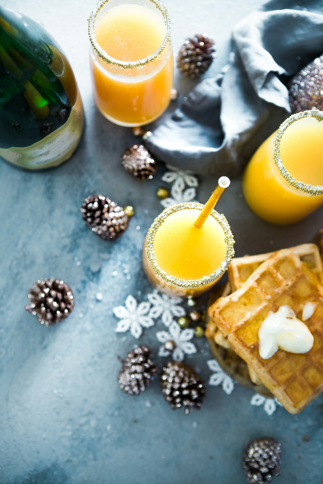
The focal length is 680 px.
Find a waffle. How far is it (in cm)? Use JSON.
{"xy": [229, 354], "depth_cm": 60.6}
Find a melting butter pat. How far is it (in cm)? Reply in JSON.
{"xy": [284, 334], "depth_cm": 54.9}
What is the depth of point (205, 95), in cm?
60.9
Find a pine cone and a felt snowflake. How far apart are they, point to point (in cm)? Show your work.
Pine cone: at (182, 387), depth ≈ 58.7 cm
Felt snowflake: at (133, 316), depth ≈ 61.5 cm
Offset in the image plane ≈ 7.2 cm
Depth offset = 61.5 - 58.7 = 2.8 cm
Distance = √(offset in the image plane² + depth offset²) = √(7.2² + 2.8²) = 7.7 cm
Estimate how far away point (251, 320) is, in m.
0.556
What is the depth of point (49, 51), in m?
0.533
